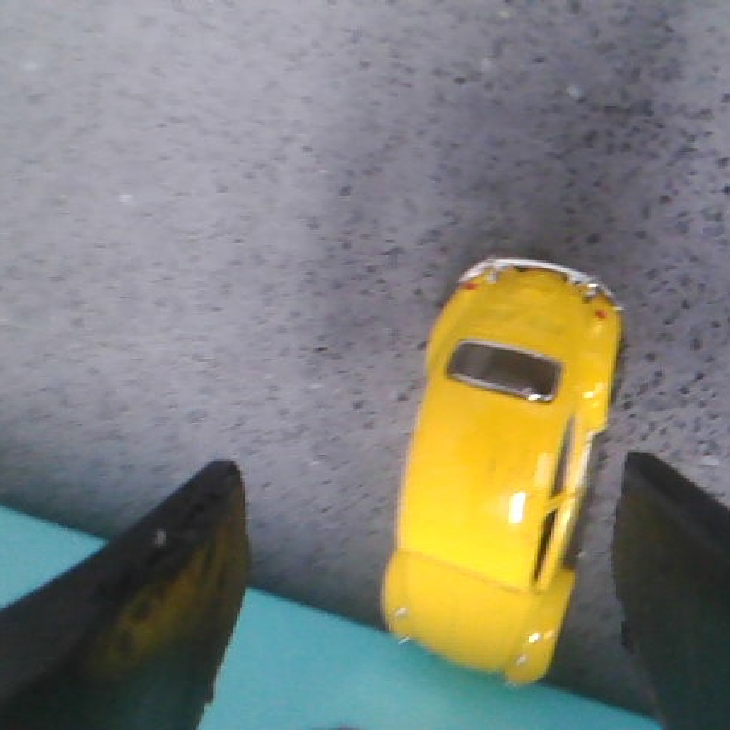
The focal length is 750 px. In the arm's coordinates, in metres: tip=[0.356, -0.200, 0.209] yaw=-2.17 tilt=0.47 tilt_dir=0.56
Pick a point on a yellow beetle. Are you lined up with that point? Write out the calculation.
Yellow beetle: pixel (522, 350)
Going straight down, the gripper lands at: (511, 459)
Error right in the picture ≈ -0.002 m
Error up in the picture ≈ 0.022 m
Picture right, in the arm's axes = (cos(yaw), sin(yaw)) = (cos(-2.17), sin(-2.17)) = (-0.564, -0.826)
Picture up, in the arm's axes = (-sin(yaw), cos(yaw)) = (0.826, -0.564)
Move = error right × picture right + error up × picture up = -0.002 × (-0.564, -0.826) + 0.022 × (0.826, -0.564) = (0.019, -0.011) m
Target = tip + move = (0.356, -0.200) + (0.019, -0.011) = (0.375, -0.211) m
Length of the move = √(0.019² + (-0.011)²) = 0.022 m
Lined up (within 0.02 m)? 0.022 ≥ 0.02, so no
